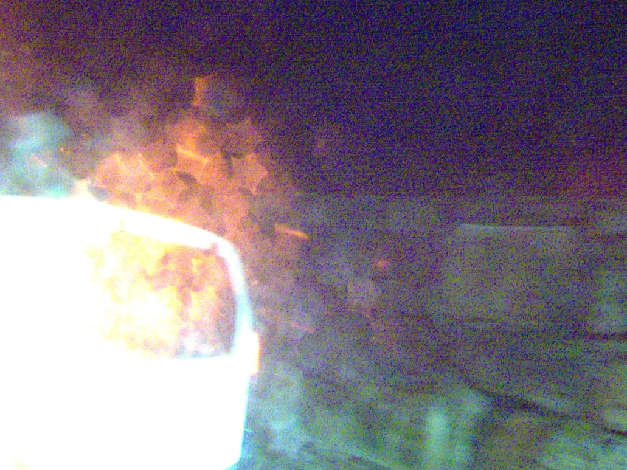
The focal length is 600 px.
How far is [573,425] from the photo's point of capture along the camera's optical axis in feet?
15.6

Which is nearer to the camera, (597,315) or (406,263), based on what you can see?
(597,315)

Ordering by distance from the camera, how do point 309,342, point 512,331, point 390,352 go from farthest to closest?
point 309,342 → point 390,352 → point 512,331

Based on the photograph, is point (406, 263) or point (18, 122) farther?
point (18, 122)

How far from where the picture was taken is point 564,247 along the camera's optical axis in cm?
522

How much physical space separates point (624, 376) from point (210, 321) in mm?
3364

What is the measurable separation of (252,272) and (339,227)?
2.66 meters

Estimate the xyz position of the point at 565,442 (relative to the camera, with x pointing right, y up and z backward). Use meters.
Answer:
(1.90, -1.52, -4.58)

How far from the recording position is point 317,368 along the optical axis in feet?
18.9

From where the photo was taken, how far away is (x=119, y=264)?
252 centimetres

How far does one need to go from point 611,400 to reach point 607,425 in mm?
181

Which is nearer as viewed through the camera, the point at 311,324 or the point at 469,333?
the point at 469,333

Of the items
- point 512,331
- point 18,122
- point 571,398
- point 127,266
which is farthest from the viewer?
point 18,122

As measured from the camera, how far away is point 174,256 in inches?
116

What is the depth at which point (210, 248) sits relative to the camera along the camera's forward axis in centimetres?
324

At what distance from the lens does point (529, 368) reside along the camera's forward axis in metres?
4.91

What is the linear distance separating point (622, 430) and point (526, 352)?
0.86 metres

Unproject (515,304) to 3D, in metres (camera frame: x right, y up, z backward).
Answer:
(1.70, -0.57, -5.19)

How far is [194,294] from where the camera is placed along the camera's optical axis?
3061 millimetres

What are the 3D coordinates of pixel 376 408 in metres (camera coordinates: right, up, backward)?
(0.56, -1.51, -5.35)

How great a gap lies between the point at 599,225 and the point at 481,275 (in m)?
0.99

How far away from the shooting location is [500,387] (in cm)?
498

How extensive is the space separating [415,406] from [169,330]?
3087 millimetres
